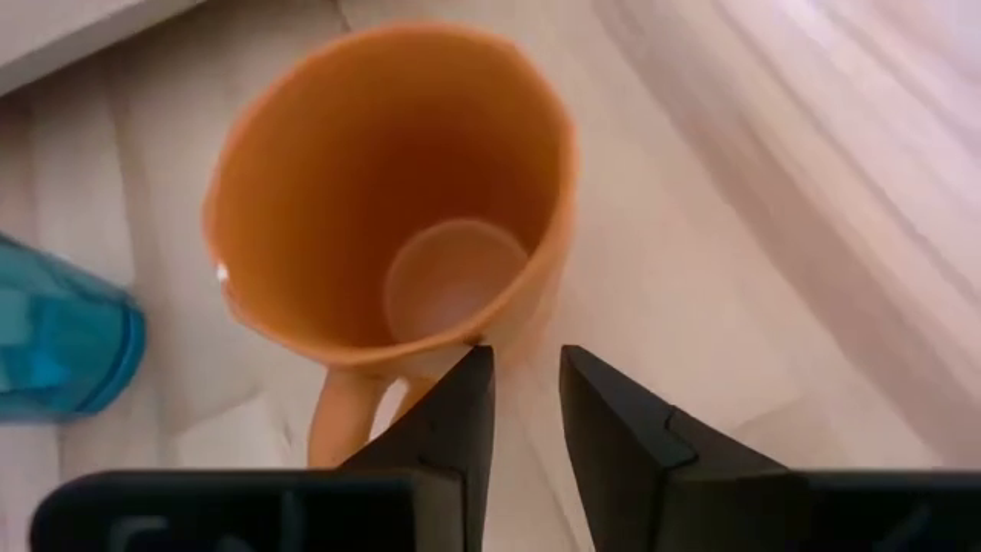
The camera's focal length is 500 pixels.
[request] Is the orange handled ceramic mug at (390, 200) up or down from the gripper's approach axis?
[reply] Up.
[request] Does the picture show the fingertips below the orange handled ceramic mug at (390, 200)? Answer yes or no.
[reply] Yes.
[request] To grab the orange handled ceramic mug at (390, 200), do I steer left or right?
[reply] left
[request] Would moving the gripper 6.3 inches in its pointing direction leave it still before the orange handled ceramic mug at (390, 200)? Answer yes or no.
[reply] No.
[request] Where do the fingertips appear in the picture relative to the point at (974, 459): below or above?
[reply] Above.
